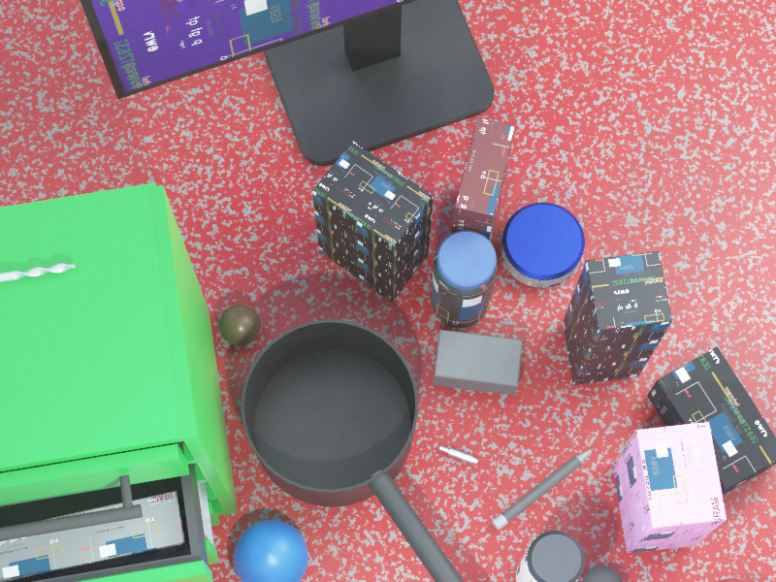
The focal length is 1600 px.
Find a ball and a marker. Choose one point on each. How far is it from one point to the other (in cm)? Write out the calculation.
Ball: at (240, 325), depth ≈ 161.1 cm
Marker: at (540, 490), depth ≈ 159.2 cm
Offset in the image plane ≈ 34.3 cm
Depth offset = 161.1 - 159.2 = 1.9 cm
Total distance = sqrt(offset in the image plane^2 + depth offset^2) = sqrt(34.3^2 + 1.9^2) = 34.4 cm
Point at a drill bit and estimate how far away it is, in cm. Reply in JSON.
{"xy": [34, 272], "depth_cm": 128.7}
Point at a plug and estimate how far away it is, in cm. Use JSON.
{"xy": [459, 455], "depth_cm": 160.5}
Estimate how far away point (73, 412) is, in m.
1.258
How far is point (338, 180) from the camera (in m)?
1.512
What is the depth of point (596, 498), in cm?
160.2
